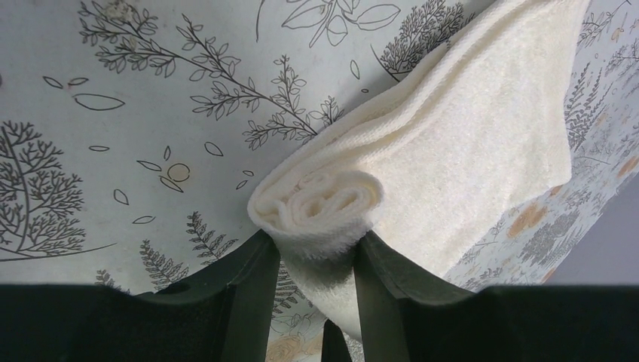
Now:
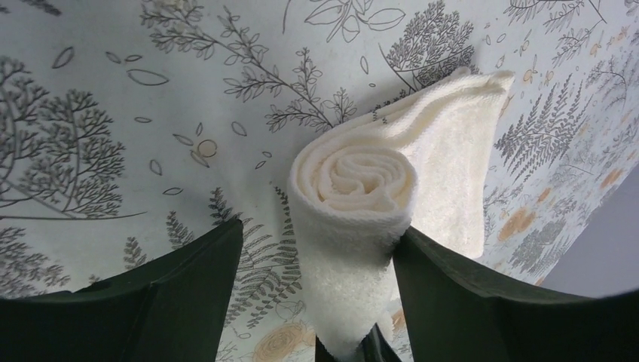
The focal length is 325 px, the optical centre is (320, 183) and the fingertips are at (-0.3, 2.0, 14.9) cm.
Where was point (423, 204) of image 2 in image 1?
[414, 212]
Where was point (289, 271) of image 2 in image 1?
[282, 287]
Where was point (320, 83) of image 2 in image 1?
[304, 93]
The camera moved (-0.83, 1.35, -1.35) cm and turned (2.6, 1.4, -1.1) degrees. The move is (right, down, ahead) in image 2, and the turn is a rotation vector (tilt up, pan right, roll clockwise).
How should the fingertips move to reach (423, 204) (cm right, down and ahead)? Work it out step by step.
In image 1: (414, 212)
Lens distortion: small
Corrected for the turn = (414, 212) rotated by (-2.6, -1.4, 1.1) degrees = (405, 228)
Disparity in y = 228 − 204 = 24 px
Pixels from centre = 228 − 183 = 45 px
Depth = (focal length × move down − pixels from centre × move ahead) / disparity = (325 × 1.35 − 45 × (-1.35)) / 24 = (438.75 − (-60.75)) / 24 = 499.5 / 24 = 20.8 cm
Right of the camera = (x − centre x) × depth / focal length = (423 − 320) × 20.8 / 325 = 6.6 cm
Down from the camera = (y − centre y) × depth / focal length = (204 − 183) × 20.8 / 325 = 1.3 cm
From the fingertips = (right, down, depth) − fingertips = (6.6, 1.3, 20.8) − (-0.3, 2.0, 14.9) = (6.9, -0.7, 5.9) cm
If I closed now, would that point be between the fingertips? no
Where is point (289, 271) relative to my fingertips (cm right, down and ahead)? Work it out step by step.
In image 1: (282, 287)
Lens distortion: small
Corrected for the turn = (282, 287) rotated by (-2.6, -1.4, 1.1) degrees = (271, 303)
Disparity in y = 303 − 271 = 32 px
Pixels from centre = 303 − 183 = 120 px
Depth = (focal length × move down − pixels from centre × move ahead) / disparity = (325 × 1.35 − 120 × (-1.35)) / 32 = (438.75 − (-162)) / 32 = 600.75 / 32 = 18.8 cm
Right of the camera = (x − centre x) × depth / focal length = (289 − 320) × 18.8 / 325 = -1.8 cm
Down from the camera = (y − centre y) × depth / focal length = (271 − 183) × 18.8 / 325 = 5.1 cm
From the fingertips = (right, down, depth) − fingertips = (-1.8, 5.1, 18.8) − (-0.3, 2.0, 14.9) = (-1.5, 3.1, 3.9) cm
If I closed now, would that point be between the fingertips? no
